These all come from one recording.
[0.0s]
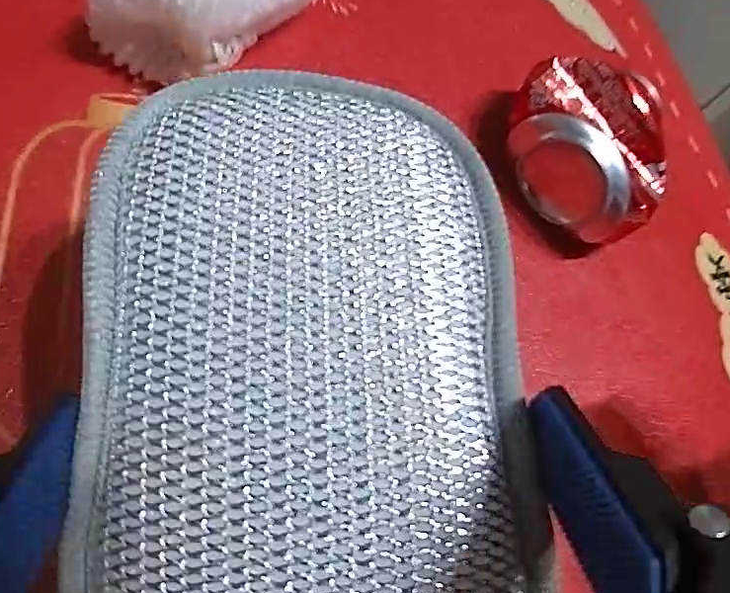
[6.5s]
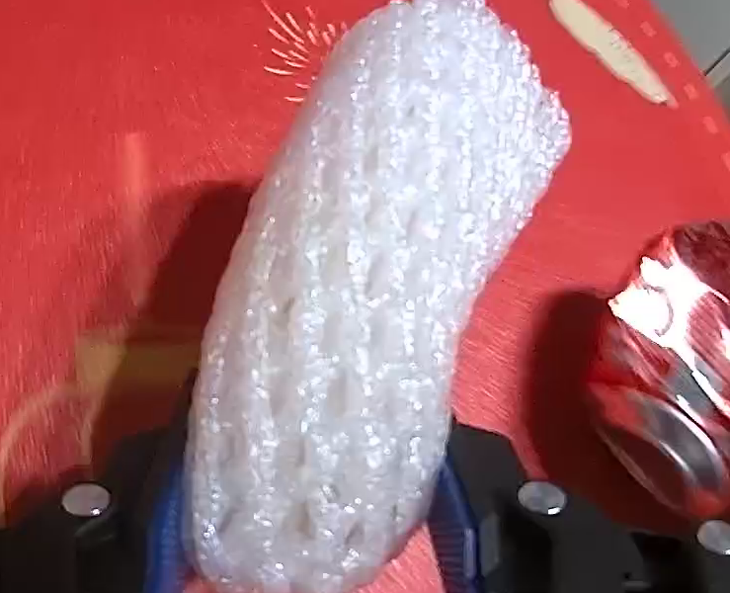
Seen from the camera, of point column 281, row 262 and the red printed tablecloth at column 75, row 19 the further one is the red printed tablecloth at column 75, row 19.
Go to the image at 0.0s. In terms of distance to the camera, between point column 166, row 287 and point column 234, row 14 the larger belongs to point column 234, row 14.
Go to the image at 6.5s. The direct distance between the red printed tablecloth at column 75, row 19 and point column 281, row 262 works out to 0.18 m.
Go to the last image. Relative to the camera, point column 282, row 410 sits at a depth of 0.08 m.
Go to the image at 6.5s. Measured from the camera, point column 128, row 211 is 0.18 m away.
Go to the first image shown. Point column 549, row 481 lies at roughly 0.11 m from the camera.
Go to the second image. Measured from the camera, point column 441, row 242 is 0.09 m away.
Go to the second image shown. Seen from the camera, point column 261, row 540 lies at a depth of 0.08 m.
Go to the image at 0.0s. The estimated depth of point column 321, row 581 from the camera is 0.10 m.
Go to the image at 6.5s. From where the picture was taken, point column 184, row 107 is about 0.20 m away.
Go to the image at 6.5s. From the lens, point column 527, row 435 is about 0.20 m away.
